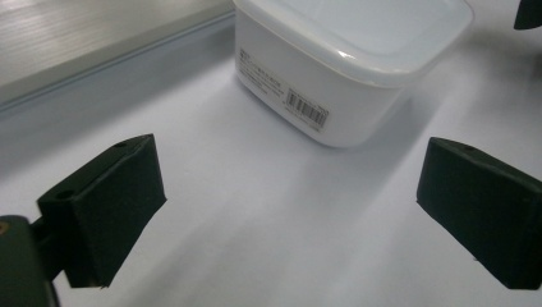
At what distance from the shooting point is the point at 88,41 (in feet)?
0.567

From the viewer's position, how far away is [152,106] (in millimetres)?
170

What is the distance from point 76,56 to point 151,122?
59mm

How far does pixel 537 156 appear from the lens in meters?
0.195

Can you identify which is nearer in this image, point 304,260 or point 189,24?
point 304,260

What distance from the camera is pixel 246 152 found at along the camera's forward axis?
0.160m

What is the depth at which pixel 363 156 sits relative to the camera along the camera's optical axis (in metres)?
0.172

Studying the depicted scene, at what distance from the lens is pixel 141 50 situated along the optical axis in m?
0.194

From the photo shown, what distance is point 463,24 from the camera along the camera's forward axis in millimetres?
150

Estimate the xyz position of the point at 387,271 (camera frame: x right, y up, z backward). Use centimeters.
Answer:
(5.5, -5.6, -13.1)

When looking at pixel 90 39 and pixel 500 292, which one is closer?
pixel 500 292

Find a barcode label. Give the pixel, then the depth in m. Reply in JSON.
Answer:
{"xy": [307, 110], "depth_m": 0.153}

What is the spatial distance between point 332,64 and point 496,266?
90mm

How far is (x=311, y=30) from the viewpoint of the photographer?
0.411ft

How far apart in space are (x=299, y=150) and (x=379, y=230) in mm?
62

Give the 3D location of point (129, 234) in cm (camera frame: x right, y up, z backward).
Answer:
(-3.9, -2.2, -7.5)

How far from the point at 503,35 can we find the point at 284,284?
361 mm

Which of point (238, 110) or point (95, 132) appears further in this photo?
point (238, 110)
